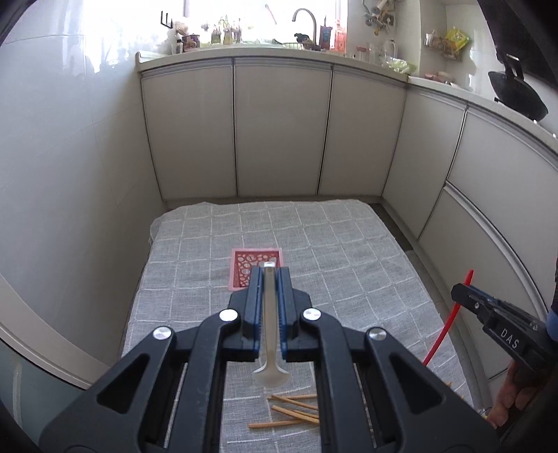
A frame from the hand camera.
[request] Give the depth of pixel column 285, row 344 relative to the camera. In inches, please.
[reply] 2.6 in.
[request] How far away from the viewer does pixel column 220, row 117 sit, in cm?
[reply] 76.5 cm.
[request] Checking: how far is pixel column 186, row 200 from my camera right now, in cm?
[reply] 95.7 cm.
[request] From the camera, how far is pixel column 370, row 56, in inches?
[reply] 39.8 in.
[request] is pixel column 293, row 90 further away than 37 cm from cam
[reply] Yep.
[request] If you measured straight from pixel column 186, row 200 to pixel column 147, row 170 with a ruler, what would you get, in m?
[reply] 0.246 m.
